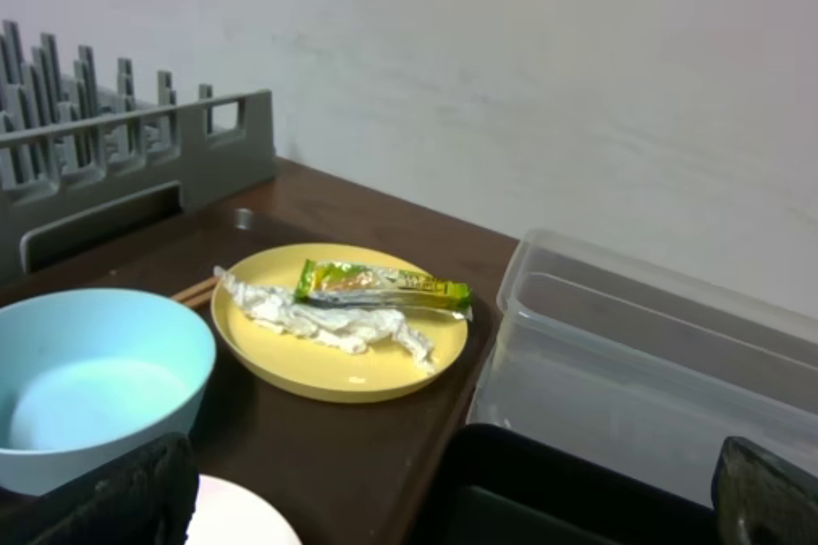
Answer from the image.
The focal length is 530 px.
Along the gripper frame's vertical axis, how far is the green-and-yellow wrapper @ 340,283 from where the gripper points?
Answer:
87mm down
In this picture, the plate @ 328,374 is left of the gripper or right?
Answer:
Left
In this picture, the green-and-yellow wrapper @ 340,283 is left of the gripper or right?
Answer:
Left
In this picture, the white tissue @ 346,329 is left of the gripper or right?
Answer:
Left
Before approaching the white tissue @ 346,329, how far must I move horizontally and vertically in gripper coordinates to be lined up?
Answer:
77mm left and 117mm down
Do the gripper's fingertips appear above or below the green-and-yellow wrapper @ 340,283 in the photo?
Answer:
Below
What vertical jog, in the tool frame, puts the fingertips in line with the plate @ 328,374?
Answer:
125mm down
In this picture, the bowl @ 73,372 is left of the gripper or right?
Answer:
Left
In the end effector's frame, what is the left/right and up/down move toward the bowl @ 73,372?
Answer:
207mm left and 89mm down
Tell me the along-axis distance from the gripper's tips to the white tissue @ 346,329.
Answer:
269mm
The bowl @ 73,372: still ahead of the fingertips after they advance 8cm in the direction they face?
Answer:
Yes
